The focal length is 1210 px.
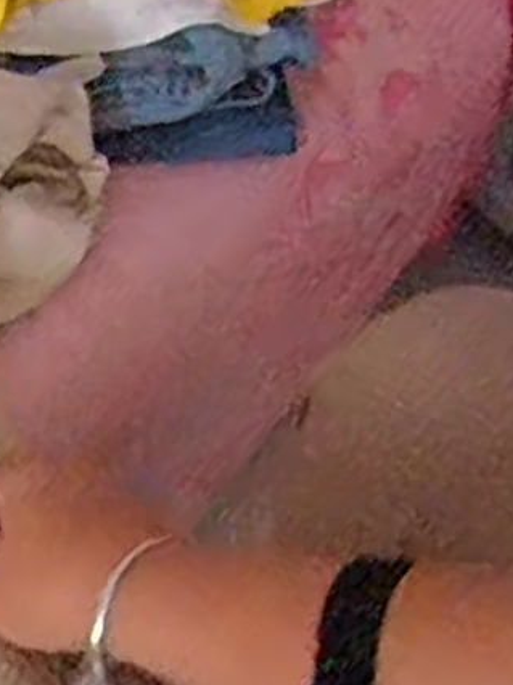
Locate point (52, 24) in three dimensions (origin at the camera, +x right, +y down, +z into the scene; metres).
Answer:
(-0.101, -0.158, 0.592)

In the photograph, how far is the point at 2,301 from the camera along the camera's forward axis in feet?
1.785

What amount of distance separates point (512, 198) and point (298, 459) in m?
0.461

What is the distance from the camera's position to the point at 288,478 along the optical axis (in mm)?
581

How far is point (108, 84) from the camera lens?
604 mm

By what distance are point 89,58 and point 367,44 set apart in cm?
19.8

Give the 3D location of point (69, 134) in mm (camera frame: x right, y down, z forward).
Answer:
(-89, -100, 572)

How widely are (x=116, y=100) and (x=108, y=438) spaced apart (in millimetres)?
173

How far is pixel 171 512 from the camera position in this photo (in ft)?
1.836

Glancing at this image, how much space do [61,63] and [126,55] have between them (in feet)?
0.110

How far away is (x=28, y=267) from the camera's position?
1.790ft

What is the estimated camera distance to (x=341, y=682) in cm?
37.1

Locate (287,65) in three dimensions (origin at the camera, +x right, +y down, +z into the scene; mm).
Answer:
(16, -149, 652)

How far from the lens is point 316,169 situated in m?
0.679

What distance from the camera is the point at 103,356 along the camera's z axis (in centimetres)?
56.7

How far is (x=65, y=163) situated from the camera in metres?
0.573
